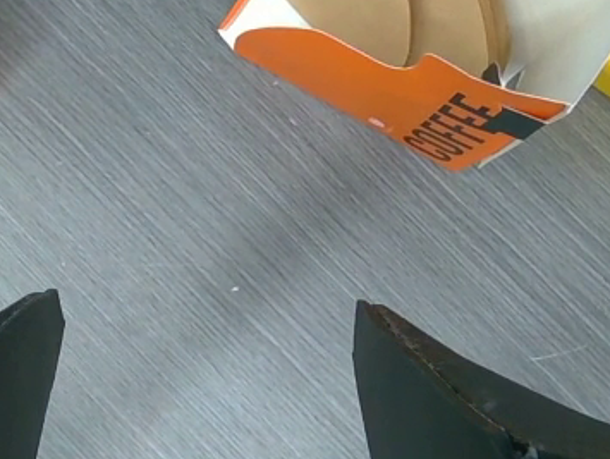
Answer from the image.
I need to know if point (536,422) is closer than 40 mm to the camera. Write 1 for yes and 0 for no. 0
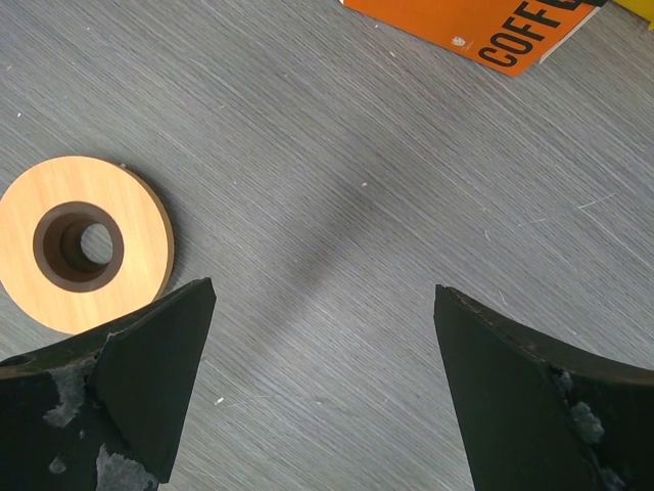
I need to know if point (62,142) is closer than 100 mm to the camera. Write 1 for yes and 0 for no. 0
